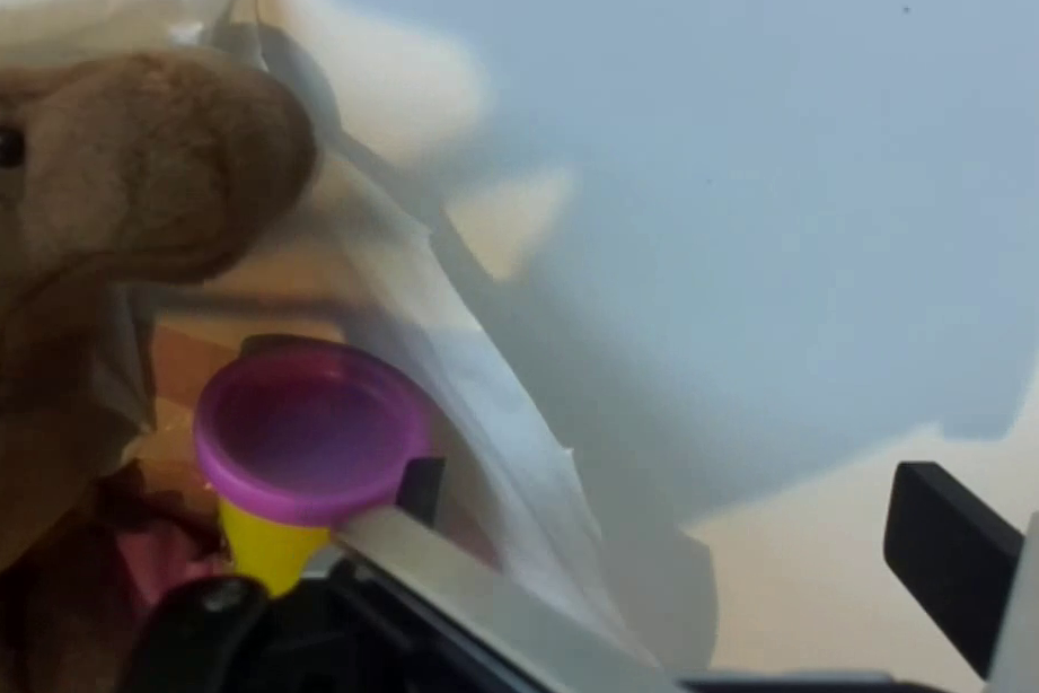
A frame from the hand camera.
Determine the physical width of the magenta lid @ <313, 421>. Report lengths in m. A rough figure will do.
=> Roughly 0.05 m
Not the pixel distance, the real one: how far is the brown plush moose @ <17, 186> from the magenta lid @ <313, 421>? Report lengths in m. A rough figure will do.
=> Roughly 0.08 m
